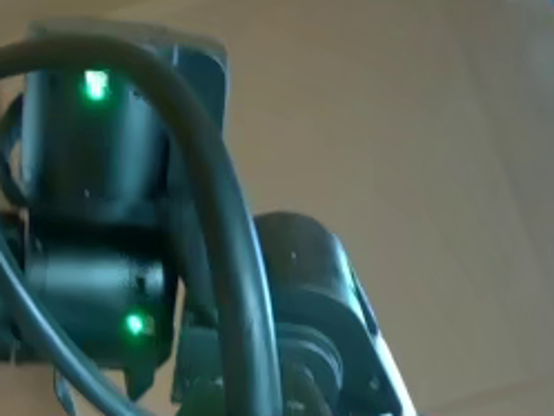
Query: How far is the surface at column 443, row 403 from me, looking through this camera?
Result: 94.1 centimetres.
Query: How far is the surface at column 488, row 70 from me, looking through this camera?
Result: 95.3 centimetres.
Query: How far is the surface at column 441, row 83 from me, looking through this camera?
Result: 96.0 centimetres.
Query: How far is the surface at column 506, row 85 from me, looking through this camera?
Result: 95.0 centimetres.
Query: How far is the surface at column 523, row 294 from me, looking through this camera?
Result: 93.8 centimetres.
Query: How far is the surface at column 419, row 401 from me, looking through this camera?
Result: 94.5 centimetres.
